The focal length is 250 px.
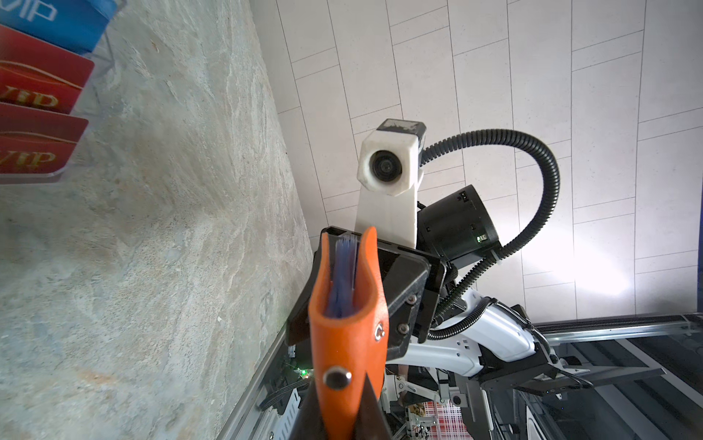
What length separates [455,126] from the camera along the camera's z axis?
62.1cm

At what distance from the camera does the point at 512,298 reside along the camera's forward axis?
715 millimetres

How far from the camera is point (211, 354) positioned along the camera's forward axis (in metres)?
0.287

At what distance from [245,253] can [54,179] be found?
0.756ft

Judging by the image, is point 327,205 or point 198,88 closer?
point 198,88

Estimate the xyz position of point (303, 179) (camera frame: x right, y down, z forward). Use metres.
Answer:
(-0.103, -0.150, 0.713)

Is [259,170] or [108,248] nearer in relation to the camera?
[108,248]

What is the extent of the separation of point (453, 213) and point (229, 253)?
0.958 ft

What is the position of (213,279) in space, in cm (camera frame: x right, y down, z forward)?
(-15.9, 5.3, 31.2)

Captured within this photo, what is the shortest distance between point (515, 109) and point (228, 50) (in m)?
0.643

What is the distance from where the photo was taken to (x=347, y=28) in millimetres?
599

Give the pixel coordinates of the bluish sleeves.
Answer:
[344, 281]

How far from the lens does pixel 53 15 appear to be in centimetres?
12.9

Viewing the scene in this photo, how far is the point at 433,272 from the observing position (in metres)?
0.177

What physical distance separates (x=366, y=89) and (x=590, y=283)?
2.566ft

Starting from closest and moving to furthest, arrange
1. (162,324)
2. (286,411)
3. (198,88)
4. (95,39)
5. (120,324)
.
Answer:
(95,39)
(120,324)
(162,324)
(198,88)
(286,411)

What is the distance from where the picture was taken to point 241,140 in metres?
0.426

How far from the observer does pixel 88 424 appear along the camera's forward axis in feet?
0.562
